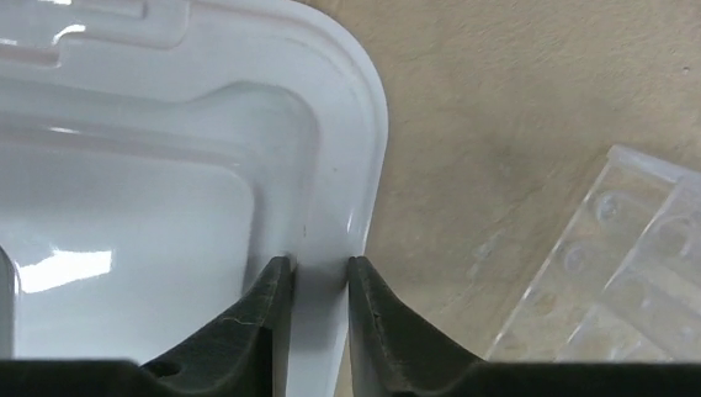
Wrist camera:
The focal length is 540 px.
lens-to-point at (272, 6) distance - 13.9 cm.
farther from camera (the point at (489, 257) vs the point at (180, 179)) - The point at (489, 257).
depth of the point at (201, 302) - 15.8 cm.
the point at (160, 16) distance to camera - 13.2 cm.
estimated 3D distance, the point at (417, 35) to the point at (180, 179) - 7.6 cm.
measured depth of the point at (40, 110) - 13.2 cm.
